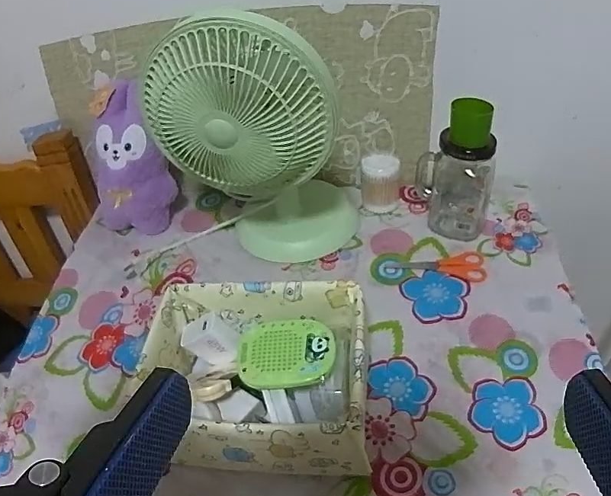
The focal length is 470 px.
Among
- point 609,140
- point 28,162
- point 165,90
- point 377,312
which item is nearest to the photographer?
point 165,90

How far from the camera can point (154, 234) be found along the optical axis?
2.250 ft

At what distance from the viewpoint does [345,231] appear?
0.634 metres

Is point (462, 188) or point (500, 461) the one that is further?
point (462, 188)

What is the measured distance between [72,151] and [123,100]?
14.3cm

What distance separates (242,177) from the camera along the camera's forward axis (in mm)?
491

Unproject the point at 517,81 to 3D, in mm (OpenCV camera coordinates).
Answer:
(300, -243, 598)

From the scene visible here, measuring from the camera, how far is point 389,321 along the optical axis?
520mm

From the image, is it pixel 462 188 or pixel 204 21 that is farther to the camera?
pixel 462 188

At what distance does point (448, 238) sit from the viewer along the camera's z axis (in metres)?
0.616

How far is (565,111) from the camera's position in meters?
0.617

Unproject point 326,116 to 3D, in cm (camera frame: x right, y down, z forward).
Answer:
(1.9, -12.7, 44.3)

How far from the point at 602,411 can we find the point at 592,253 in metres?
0.871

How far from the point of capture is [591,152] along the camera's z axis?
656 mm

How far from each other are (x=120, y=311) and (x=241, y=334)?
0.198 m

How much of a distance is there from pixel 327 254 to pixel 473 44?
351mm

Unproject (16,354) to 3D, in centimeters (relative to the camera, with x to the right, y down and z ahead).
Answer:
(-65.6, 23.4, 89.1)

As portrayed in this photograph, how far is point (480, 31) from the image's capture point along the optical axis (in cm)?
55.7

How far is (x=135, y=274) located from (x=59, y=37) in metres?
0.378

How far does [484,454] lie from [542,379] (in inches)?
4.41

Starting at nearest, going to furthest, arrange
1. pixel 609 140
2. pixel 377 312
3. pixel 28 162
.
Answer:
pixel 377 312 → pixel 609 140 → pixel 28 162

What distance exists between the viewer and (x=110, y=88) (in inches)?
24.61
